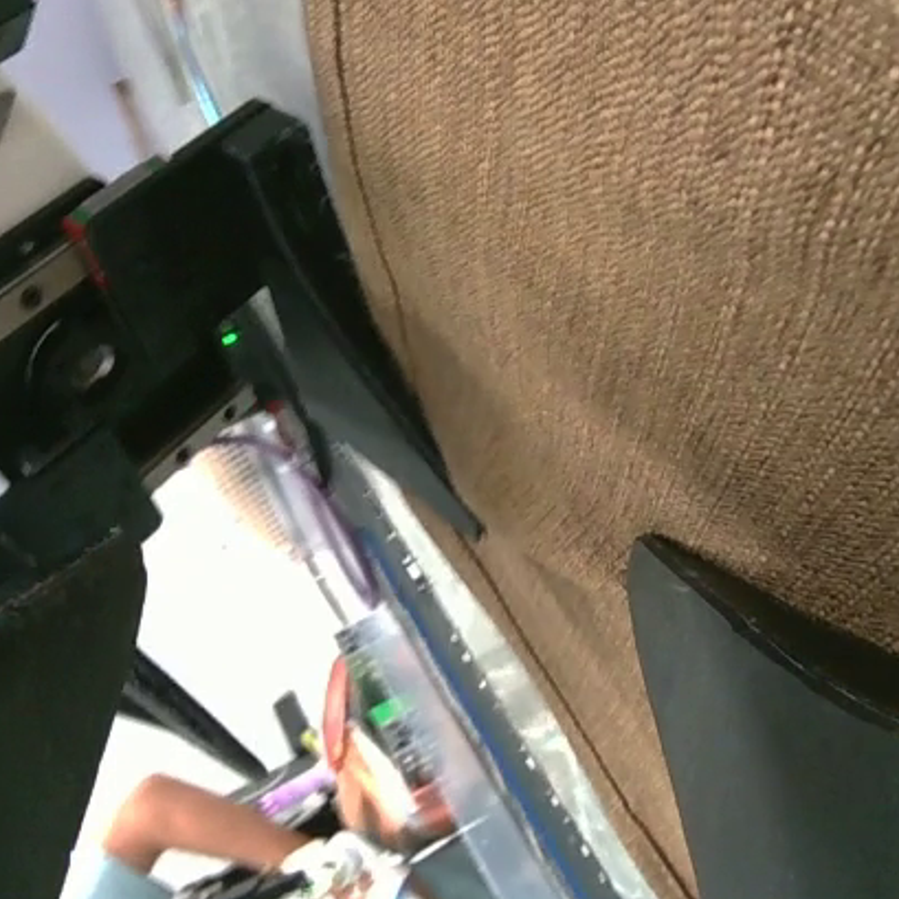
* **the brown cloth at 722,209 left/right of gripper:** Right.
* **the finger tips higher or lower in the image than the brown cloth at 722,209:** Lower.
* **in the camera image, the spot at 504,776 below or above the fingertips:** Below.
